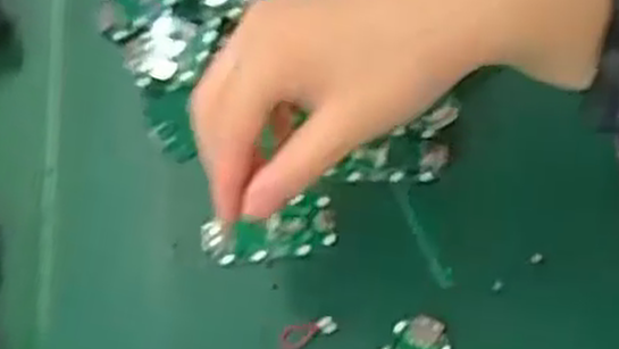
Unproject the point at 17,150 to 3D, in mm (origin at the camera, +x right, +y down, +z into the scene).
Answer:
(-295, -23, 950)

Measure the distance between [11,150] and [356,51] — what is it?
69.7 centimetres

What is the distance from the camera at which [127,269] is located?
1.613 feet

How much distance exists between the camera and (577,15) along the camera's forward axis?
34.1cm

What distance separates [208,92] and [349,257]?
0.131 meters

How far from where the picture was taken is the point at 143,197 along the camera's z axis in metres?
0.492

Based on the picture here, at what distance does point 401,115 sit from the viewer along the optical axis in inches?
13.50

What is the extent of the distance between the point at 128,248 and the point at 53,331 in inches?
2.32

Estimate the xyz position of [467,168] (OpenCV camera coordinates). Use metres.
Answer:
(0.083, -0.003, 0.448)

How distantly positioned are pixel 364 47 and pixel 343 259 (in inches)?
5.56

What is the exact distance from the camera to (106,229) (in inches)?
19.22

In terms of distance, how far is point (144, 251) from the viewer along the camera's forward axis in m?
0.492

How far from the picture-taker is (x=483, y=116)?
445mm

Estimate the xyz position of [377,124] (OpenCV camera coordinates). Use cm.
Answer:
(2.7, -2.0, 34.4)

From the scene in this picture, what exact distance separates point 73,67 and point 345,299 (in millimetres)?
199

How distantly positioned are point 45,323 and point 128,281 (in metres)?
0.047

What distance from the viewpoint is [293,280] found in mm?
439

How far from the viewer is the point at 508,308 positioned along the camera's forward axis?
425mm
